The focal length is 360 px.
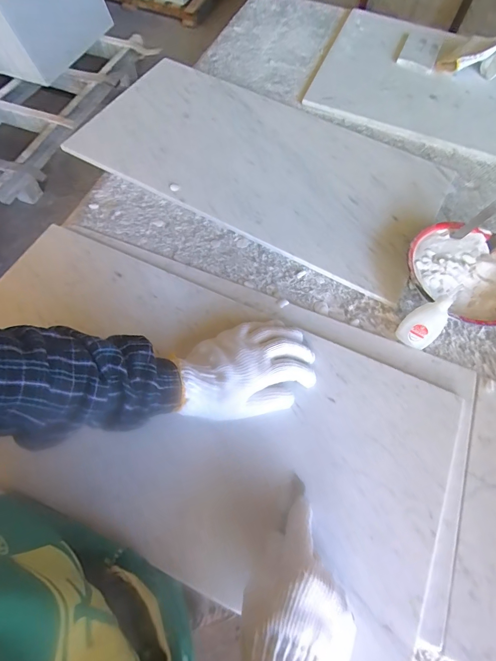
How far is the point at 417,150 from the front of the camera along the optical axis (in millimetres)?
648

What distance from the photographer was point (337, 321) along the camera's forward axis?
0.496 meters

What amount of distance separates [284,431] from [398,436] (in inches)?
5.20

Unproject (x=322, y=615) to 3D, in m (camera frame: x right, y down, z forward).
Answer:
(0.059, 0.224, 0.283)

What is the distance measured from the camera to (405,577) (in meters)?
0.353

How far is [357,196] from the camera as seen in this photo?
0.576 m

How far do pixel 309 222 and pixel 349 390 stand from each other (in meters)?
0.277

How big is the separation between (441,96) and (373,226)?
0.379m

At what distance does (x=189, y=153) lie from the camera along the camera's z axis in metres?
0.608

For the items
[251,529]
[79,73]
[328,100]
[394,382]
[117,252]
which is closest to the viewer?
[251,529]

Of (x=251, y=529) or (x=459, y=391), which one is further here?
(x=459, y=391)

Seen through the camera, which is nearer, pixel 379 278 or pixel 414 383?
pixel 414 383

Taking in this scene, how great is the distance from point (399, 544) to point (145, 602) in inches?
9.80

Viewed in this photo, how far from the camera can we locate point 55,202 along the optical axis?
160.9 cm

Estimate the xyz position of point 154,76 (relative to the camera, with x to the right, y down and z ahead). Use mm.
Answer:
(-182, -496, 701)

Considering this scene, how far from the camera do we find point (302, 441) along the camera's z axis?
410mm

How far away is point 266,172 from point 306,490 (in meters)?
0.482

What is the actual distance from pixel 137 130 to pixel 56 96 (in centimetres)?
148.3

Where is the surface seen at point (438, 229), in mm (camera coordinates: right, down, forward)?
(274, -145, 518)

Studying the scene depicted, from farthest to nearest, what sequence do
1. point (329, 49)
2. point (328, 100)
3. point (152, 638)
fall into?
point (329, 49)
point (328, 100)
point (152, 638)

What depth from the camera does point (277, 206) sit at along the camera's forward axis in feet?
1.901

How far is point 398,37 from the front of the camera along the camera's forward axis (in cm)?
76.4

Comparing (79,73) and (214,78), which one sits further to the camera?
(79,73)
